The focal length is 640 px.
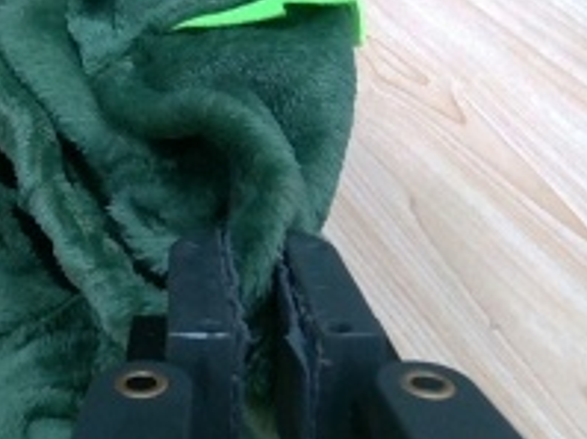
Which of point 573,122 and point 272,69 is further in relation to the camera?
point 573,122

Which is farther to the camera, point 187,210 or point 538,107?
point 538,107

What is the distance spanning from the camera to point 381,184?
0.265 m

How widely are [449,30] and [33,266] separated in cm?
22.9

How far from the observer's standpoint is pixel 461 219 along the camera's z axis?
0.867ft

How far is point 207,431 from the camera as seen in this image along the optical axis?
73mm

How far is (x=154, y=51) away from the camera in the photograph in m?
0.140

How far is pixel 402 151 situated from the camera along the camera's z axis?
276mm

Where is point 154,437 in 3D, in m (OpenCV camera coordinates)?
(-0.013, 0.021, 0.059)

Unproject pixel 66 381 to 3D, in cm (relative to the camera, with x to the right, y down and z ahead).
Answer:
(-6.4, 4.6, 17.2)

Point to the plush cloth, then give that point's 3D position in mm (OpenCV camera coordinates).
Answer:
(116, 139), at (-39, -18, 139)

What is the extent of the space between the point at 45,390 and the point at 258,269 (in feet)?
0.331

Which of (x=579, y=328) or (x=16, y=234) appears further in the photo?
(x=579, y=328)

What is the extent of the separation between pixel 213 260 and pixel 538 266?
7.74 inches

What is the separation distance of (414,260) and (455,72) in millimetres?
105

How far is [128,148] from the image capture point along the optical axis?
0.136 meters

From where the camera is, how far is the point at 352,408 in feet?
0.250

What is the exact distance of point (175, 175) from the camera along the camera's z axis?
12.9cm
